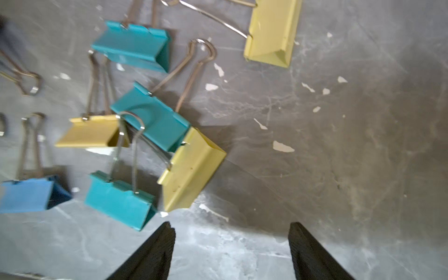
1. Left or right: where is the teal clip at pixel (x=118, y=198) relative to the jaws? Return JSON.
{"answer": "left"}
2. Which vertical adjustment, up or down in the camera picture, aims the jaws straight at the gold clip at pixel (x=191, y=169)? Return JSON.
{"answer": "up"}
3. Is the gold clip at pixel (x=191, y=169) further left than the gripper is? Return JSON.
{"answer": true}
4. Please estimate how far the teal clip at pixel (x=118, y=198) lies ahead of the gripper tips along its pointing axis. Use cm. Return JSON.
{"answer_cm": 2.7}
